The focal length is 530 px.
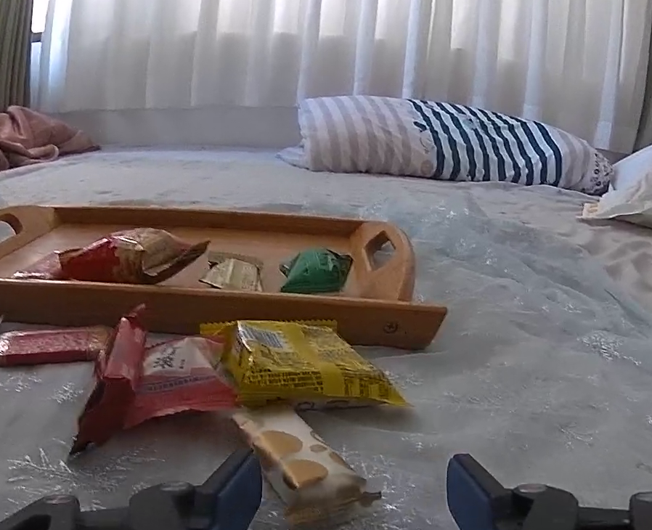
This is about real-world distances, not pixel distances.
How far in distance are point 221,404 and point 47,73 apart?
1.88 meters

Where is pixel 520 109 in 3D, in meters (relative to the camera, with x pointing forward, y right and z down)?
(1.742, 0.658, -0.550)

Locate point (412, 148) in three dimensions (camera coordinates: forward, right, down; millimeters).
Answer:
(1304, 207, -289)

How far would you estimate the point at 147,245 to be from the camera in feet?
1.03

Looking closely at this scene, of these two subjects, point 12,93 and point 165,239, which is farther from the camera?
point 12,93

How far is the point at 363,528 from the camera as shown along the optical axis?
0.15 metres

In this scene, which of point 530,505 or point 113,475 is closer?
point 530,505

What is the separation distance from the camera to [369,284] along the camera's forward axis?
363 millimetres

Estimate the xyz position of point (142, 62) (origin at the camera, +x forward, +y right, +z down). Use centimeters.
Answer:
(168.1, -62.1, -69.6)

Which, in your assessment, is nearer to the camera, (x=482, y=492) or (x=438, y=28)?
(x=482, y=492)

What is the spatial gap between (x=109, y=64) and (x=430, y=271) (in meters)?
1.65

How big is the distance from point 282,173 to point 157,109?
2.727ft

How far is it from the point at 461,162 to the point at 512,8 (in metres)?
0.79

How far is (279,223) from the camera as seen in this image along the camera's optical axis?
0.52 metres

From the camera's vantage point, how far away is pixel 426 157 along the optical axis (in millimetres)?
1307

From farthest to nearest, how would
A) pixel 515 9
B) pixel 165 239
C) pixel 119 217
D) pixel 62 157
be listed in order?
pixel 515 9, pixel 62 157, pixel 119 217, pixel 165 239

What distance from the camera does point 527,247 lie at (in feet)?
1.65

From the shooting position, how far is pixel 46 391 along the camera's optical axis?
21.2 cm

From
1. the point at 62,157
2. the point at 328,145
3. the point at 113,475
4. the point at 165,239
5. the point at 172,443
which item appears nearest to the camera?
the point at 113,475

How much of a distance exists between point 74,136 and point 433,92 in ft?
3.82

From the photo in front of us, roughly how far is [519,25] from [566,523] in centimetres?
193.8

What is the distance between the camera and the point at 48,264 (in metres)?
0.35

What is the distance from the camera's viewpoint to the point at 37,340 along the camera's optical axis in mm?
250
